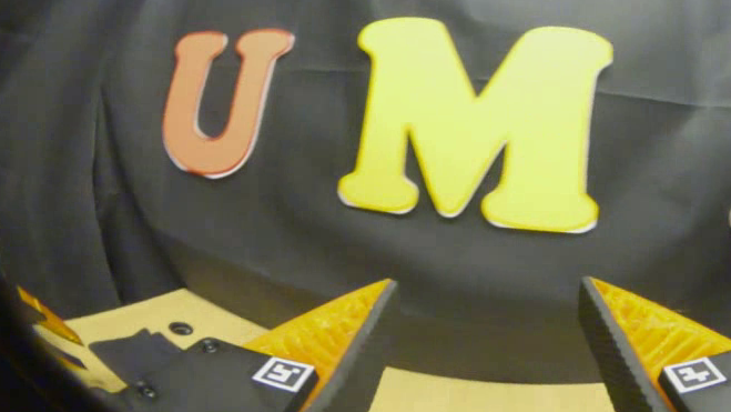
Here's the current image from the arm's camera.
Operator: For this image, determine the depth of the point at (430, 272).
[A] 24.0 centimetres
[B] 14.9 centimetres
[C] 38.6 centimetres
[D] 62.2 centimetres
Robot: D
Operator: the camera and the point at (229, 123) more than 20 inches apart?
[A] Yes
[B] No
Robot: A
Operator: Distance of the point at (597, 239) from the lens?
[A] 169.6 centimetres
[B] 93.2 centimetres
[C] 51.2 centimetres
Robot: C
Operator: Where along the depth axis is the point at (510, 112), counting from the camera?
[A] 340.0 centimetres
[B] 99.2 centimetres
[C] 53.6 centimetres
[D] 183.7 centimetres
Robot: C
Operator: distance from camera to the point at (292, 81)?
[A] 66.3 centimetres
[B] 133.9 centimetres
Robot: A
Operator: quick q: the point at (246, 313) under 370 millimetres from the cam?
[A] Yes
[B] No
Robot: B
